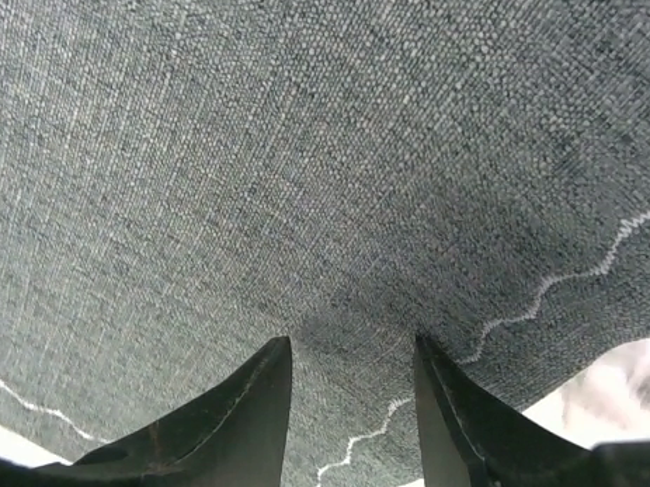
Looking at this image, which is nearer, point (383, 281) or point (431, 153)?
point (431, 153)

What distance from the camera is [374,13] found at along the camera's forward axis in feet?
0.357

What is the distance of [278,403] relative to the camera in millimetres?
123

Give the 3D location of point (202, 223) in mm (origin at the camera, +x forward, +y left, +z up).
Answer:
(148, 32, 5)

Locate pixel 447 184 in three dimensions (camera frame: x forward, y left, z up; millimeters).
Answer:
(122, -27, 13)

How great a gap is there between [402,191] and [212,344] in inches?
3.17

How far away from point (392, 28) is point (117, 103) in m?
0.069

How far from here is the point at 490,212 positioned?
123mm

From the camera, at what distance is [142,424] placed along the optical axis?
0.204 meters

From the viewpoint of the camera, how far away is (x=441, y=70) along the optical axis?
4.34 inches

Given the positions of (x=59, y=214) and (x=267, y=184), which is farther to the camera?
(x=59, y=214)

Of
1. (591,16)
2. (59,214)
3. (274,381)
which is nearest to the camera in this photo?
(591,16)

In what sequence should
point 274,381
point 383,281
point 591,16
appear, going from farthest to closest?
point 383,281 → point 274,381 → point 591,16

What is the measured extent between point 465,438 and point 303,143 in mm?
76

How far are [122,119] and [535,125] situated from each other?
9.6 cm

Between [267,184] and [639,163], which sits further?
[267,184]

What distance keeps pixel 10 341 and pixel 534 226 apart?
0.591 feet

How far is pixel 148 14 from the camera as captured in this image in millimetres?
124

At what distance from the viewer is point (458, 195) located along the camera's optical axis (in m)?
0.122

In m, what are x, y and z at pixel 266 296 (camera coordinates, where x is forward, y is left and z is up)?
(0.154, 0.016, -0.015)

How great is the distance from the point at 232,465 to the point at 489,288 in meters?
0.077

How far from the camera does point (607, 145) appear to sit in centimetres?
10.8

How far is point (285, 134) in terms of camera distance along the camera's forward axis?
0.418ft
